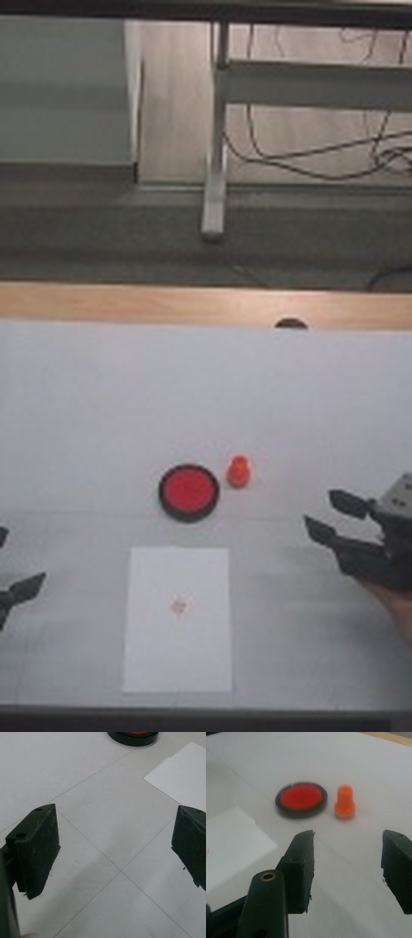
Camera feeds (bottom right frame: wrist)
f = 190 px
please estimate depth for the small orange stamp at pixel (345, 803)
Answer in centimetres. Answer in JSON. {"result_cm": 21.5}
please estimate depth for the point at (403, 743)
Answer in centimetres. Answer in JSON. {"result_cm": 41.2}
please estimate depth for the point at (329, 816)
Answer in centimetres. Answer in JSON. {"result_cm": 23.1}
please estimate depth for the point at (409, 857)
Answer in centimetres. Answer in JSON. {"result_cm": 7.0}
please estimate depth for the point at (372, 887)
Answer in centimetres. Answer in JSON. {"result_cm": 15.8}
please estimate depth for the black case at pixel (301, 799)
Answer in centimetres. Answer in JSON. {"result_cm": 24.4}
